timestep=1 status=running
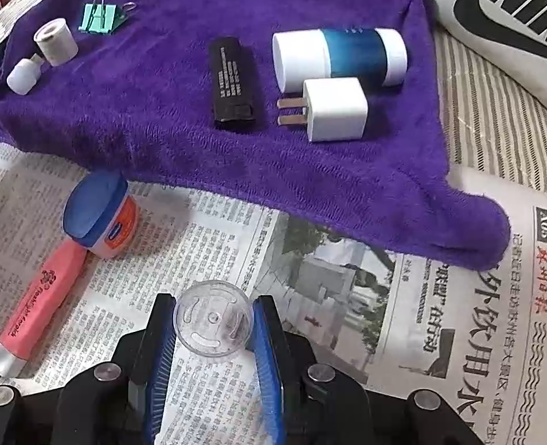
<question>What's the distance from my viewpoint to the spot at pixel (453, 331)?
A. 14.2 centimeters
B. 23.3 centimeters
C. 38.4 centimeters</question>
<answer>A</answer>
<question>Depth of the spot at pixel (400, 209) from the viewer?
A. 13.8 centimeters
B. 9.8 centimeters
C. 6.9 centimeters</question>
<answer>A</answer>
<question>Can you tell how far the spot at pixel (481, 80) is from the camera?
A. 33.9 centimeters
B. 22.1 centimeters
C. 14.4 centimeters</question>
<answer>B</answer>
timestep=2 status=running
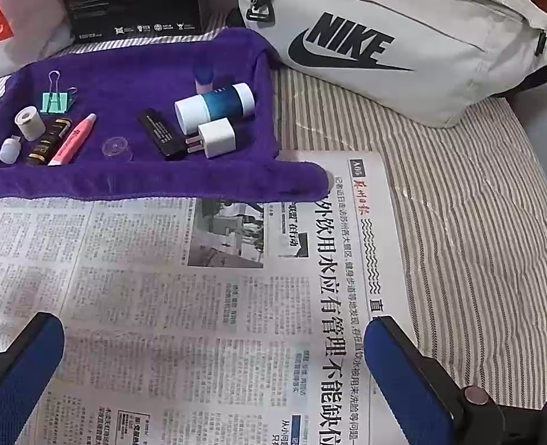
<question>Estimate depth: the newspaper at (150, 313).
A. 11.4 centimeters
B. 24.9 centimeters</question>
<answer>B</answer>
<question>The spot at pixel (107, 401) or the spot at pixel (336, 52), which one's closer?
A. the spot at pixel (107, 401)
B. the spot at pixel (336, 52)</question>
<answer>A</answer>
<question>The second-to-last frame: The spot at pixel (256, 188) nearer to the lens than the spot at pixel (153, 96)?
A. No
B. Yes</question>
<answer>B</answer>
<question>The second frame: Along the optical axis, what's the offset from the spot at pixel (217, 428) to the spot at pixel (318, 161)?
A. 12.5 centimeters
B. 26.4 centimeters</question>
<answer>A</answer>
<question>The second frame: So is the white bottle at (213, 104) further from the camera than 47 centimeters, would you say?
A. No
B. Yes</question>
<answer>A</answer>
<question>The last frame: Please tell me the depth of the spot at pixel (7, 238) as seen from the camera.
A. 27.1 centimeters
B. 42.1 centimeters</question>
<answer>A</answer>
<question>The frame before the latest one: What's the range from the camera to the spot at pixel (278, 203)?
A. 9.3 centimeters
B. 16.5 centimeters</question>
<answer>B</answer>
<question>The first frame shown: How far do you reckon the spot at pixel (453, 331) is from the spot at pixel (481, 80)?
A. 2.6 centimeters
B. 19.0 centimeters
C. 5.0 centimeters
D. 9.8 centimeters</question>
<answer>B</answer>
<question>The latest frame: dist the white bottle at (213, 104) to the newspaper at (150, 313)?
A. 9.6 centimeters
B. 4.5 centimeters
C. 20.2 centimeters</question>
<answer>C</answer>
